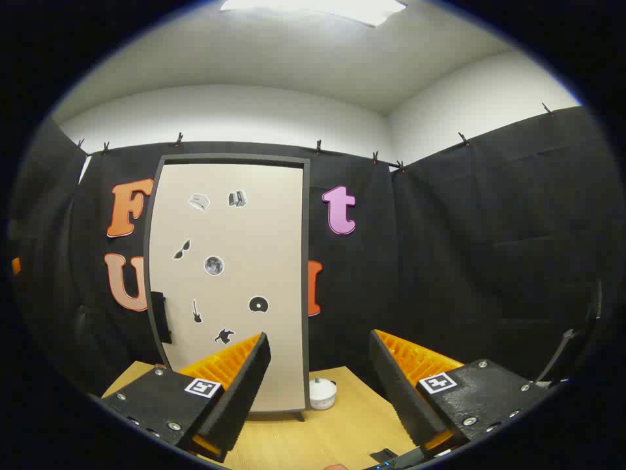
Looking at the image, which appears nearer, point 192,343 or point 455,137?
point 192,343

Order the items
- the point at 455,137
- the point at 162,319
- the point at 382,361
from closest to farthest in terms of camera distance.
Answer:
the point at 382,361
the point at 162,319
the point at 455,137

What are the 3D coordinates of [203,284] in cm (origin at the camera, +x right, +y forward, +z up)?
(-26.1, 43.2, -13.3)

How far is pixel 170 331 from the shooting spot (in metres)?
0.382

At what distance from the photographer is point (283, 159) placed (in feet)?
1.749

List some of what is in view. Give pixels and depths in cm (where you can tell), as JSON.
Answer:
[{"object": "wooden counter", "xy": [347, 418]}, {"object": "dark handle", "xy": [160, 316], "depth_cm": 37.5}, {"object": "small white round container", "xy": [323, 393], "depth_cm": 59.5}]

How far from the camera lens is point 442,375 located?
66mm

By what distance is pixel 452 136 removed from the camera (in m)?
0.902

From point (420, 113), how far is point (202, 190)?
1.521m

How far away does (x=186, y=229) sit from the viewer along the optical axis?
0.439 metres

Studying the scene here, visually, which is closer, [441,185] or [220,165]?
[220,165]

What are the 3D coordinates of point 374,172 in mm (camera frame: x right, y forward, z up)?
(412, 1299, 482)

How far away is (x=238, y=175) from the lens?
49.4cm

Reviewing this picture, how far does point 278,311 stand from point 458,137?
1.325 meters

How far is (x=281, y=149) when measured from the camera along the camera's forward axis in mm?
1112

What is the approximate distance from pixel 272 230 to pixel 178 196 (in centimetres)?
27.1

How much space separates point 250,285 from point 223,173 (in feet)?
1.072

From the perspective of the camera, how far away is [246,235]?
1.571 ft
